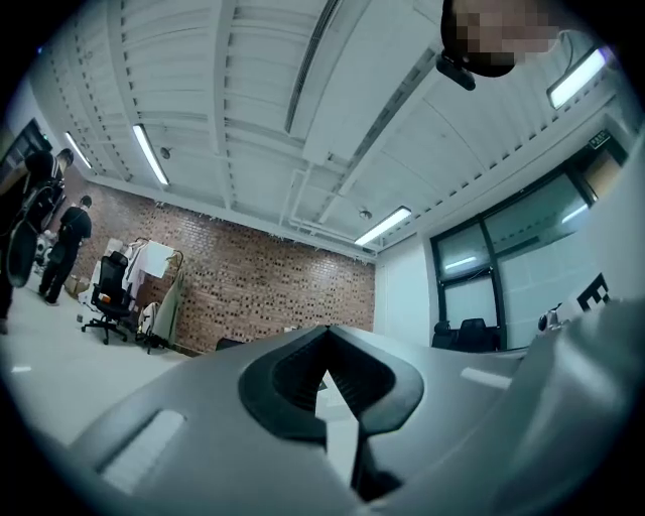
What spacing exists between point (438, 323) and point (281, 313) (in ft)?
7.571

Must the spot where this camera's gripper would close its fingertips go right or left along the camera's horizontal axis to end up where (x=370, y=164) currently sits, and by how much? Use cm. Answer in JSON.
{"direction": "right", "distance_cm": 57.3}

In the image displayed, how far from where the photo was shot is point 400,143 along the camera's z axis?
1.377 meters

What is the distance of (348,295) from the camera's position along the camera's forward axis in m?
2.956

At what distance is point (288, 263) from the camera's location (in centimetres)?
272.7

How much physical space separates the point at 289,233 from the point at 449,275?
9.376 ft

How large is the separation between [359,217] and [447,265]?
172.7 centimetres

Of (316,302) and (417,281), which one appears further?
(316,302)

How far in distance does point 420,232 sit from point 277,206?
261.4 centimetres

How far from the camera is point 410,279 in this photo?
2.397m

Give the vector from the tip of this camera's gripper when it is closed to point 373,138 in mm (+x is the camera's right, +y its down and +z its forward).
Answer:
(509, -1278, 1221)

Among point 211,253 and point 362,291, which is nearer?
point 211,253

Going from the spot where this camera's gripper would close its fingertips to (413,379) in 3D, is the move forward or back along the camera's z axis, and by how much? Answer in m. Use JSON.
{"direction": "back", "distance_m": 0.066}

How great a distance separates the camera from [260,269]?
8.183 ft

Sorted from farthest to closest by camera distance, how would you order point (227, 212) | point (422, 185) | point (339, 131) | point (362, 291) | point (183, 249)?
point (362, 291)
point (227, 212)
point (183, 249)
point (422, 185)
point (339, 131)

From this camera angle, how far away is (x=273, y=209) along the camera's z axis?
9.021 feet

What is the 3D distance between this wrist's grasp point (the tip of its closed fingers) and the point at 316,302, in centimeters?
269.8

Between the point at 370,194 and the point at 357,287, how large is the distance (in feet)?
6.131

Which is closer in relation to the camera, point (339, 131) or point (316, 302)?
point (339, 131)

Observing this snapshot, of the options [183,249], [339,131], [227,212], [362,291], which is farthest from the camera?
[362,291]

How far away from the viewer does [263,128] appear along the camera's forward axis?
1.386 meters

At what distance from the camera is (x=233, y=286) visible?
2.233m

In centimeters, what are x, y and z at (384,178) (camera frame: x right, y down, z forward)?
(81.3, -102.6, 185.3)

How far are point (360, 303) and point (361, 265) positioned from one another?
2.764ft

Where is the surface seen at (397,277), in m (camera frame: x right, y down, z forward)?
(1.386, 0.436, 2.695)

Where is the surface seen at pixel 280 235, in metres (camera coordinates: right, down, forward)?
(-0.833, -0.371, 2.832)

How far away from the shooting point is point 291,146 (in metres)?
1.580
